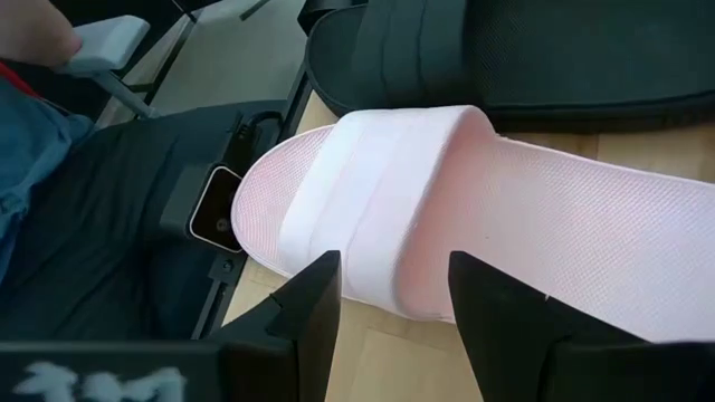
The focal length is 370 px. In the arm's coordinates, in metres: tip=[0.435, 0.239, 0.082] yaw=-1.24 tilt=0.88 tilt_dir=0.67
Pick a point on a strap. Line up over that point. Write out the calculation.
Strap: at (369, 190)
Going straight down, the gripper lands at: (423, 292)
Error right in the image ≈ -0.018 m
Error up in the image ≈ 0.044 m
Image right, in the arm's axes = (cos(yaw), sin(yaw)) = (cos(-1.24), sin(-1.24)) = (0.325, -0.946)
Image up, in the arm's axes = (-sin(yaw), cos(yaw)) = (0.946, 0.325)
Move = error right * image right + error up * image up = -0.018 * (0.325, -0.946) + 0.044 * (0.946, 0.325) = (0.036, 0.031) m
New position = tip + move = (0.435, 0.239) + (0.036, 0.031) = (0.471, 0.270) m
Distance to move = sqrt(0.036^2 + 0.031^2) = 0.048 m
Lined up before the move (within 0.02 m)? 0.048 >= 0.02, so no
